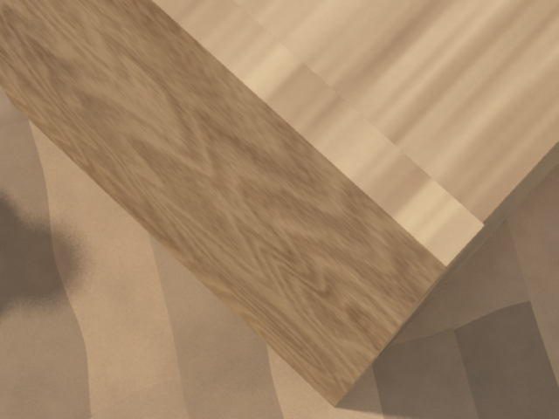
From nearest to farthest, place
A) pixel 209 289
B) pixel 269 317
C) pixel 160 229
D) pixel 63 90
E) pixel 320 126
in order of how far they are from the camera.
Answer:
pixel 320 126, pixel 63 90, pixel 269 317, pixel 160 229, pixel 209 289

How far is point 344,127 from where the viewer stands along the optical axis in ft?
0.638

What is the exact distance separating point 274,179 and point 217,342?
0.877ft

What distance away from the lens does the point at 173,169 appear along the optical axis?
0.322 meters

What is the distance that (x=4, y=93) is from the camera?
0.517 m

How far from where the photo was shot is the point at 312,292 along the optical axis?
30.8 cm

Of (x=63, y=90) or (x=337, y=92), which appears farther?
(x=63, y=90)

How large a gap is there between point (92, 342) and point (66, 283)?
0.086 feet

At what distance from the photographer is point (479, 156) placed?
194 millimetres

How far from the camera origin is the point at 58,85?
0.361 metres

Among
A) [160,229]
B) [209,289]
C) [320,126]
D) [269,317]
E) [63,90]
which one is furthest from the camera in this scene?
[209,289]

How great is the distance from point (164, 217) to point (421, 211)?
0.238 metres

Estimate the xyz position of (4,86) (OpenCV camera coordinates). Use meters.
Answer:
(-0.106, -0.047, 0.484)

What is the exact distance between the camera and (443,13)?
0.199 m

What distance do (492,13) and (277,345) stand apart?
0.929ft

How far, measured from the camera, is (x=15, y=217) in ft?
1.659

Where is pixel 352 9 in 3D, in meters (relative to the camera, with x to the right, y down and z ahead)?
(0.012, -0.032, 0.199)

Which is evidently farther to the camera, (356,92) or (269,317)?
(269,317)

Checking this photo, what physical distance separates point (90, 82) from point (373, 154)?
137 mm

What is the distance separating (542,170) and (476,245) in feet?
0.136

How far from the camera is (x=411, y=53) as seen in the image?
198mm

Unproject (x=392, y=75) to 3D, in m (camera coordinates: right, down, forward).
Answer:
(0.018, -0.021, 0.197)
